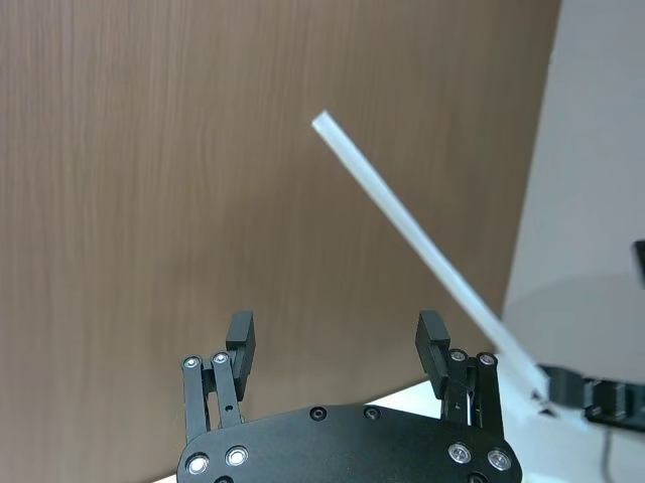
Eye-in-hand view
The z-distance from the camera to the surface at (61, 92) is 29.2 cm.
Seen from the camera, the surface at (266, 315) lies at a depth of 45.5 cm.
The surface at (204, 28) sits 34.3 cm from the camera.
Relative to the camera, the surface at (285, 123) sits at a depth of 41.5 cm.
